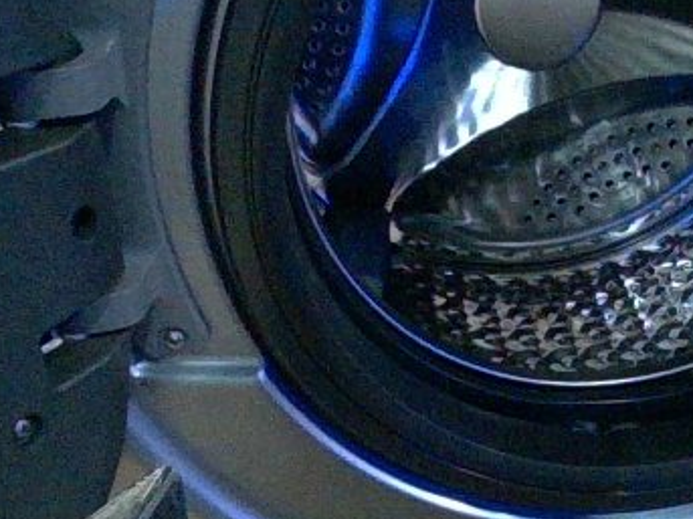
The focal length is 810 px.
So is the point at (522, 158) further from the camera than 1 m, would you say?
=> No.
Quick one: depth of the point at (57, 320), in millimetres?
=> Close to 293 mm.
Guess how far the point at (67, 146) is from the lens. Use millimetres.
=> The camera is 284 mm from the point at (67, 146).
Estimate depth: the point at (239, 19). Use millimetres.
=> About 297 mm.
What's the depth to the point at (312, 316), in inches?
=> Around 14.6 in.
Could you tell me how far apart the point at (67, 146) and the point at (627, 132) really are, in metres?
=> Close to 0.597 m.
